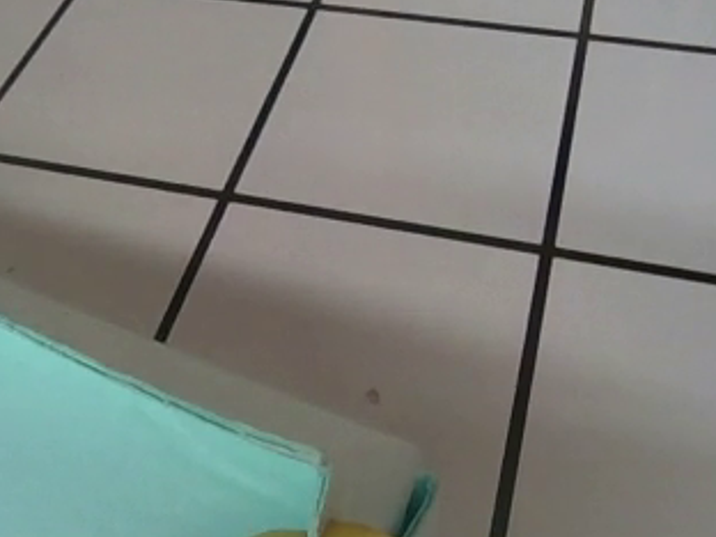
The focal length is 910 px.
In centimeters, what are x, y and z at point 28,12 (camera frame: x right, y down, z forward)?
(-13.2, -10.3, 35.2)

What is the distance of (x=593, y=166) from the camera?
0.942 feet

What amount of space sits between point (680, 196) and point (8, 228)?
8.18 inches

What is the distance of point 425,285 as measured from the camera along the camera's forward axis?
0.857 feet

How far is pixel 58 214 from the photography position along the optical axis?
28.4cm

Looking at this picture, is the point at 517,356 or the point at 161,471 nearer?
the point at 161,471

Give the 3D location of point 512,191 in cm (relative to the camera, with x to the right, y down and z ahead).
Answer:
(4.7, -2.4, 28.2)

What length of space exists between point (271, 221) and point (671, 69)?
0.481ft

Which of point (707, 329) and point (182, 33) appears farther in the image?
point (182, 33)

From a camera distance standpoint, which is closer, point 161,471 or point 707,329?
point 161,471

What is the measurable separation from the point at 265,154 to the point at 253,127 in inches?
0.55

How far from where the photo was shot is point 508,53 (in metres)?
0.322

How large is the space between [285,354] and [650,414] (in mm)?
95

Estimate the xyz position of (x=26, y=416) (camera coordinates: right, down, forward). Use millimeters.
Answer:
(-43, 19, 114)

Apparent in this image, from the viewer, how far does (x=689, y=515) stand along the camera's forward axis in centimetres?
21.8

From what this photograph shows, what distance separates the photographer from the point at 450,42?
12.88 inches

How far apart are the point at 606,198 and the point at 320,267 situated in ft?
0.293

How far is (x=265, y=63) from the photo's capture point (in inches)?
12.78

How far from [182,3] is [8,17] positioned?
7.1cm

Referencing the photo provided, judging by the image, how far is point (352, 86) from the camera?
316 millimetres

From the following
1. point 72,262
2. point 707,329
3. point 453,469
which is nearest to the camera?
point 453,469

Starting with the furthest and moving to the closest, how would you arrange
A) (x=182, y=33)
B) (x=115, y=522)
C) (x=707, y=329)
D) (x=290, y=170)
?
(x=182, y=33) → (x=290, y=170) → (x=707, y=329) → (x=115, y=522)

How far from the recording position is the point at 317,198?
28.3 cm
